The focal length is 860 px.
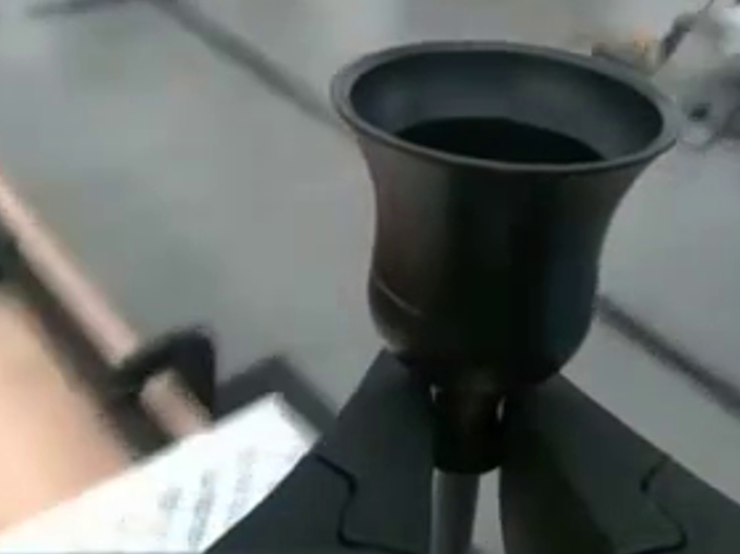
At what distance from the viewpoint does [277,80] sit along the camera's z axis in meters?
2.722

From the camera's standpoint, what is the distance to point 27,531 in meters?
0.277

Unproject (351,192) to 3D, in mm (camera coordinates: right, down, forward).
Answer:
(-47, -225, 2284)

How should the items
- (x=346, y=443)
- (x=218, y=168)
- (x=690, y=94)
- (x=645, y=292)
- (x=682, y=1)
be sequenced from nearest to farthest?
(x=346, y=443) → (x=645, y=292) → (x=218, y=168) → (x=690, y=94) → (x=682, y=1)

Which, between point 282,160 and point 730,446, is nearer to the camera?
point 730,446

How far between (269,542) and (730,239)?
246.5cm

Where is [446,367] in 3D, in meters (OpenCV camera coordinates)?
(0.008, 0.009, 0.089)

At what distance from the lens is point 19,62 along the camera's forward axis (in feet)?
8.656

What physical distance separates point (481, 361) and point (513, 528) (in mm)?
16

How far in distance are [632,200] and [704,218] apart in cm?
20.1

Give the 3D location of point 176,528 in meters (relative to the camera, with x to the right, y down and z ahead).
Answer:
(-0.062, 0.081, 0.284)

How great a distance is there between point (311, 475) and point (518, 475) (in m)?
0.022

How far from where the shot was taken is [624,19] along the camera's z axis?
348.1cm

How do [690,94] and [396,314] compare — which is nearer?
[396,314]

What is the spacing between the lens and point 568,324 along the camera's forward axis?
89 millimetres

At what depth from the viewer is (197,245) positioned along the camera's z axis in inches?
80.11

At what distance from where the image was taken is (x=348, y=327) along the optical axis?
1.877 meters

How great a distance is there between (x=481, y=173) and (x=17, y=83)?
2.729 metres

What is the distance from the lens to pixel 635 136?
0.090 m

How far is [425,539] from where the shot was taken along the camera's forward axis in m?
0.063

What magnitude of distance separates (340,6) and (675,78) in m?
1.265

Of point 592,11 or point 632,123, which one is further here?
point 592,11

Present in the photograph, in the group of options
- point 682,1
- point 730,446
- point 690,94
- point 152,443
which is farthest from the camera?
point 682,1
